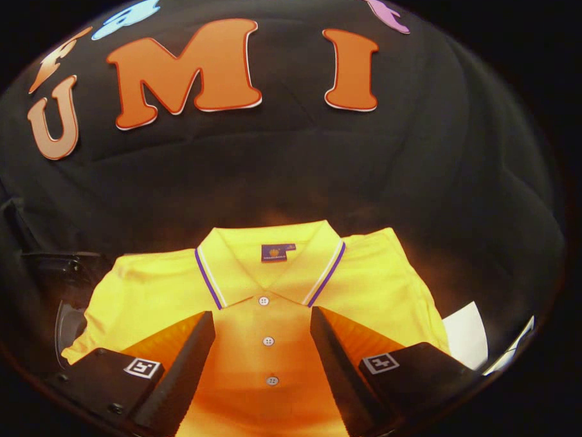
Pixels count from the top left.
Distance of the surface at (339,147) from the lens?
54.5 centimeters

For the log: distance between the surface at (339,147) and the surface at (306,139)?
10.0 centimeters

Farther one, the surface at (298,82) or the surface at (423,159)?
The surface at (423,159)

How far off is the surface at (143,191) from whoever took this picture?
50.6 centimeters

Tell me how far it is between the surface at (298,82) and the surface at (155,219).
61.8 centimeters

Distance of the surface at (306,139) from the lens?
51.3 centimeters

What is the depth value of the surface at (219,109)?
41.3 centimeters

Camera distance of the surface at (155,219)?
58.1 centimeters

